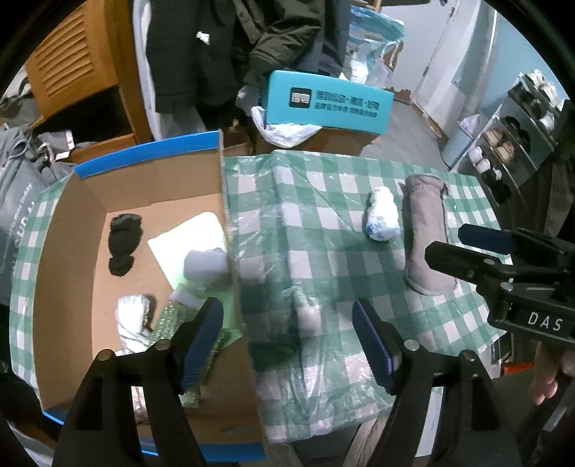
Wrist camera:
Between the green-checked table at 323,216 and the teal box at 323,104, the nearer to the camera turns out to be the green-checked table.
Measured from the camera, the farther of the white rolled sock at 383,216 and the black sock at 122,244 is the white rolled sock.
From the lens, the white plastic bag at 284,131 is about 478 mm away.
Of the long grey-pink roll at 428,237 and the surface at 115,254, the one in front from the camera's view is the surface at 115,254.
